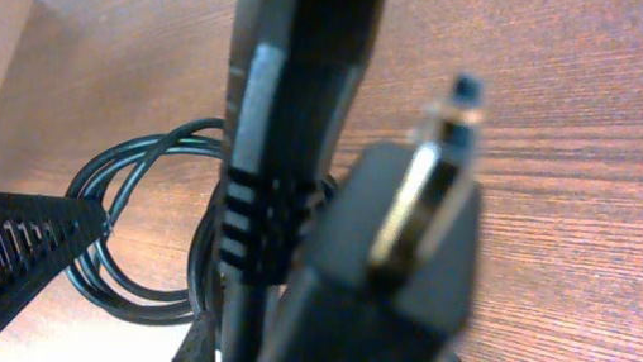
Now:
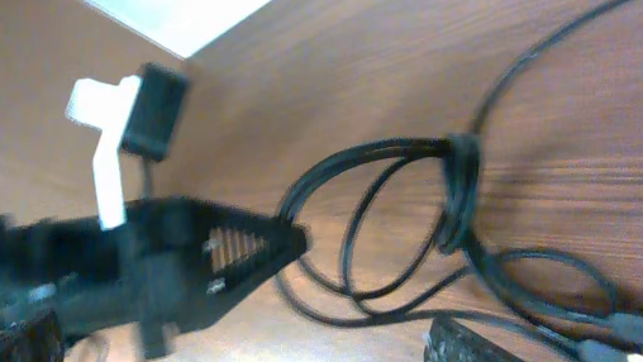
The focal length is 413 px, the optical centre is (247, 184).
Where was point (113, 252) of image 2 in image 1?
moved
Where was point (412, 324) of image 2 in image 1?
hidden
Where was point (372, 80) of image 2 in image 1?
[223, 35]
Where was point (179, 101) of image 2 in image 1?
moved
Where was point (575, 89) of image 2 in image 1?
[401, 57]
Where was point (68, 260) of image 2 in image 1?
moved
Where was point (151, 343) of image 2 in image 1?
moved
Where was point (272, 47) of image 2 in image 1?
out of view
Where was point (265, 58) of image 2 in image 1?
[117, 4]
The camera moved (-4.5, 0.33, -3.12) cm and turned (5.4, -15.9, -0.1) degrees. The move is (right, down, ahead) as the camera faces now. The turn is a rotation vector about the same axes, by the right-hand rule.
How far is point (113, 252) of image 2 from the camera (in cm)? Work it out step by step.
Same point in image 1: it moved, so can't triangulate
Depth by eye ~ 18.3 cm
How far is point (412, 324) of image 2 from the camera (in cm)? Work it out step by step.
Same point in image 1: hidden, so can't triangulate
Depth by eye ~ 31.3 cm
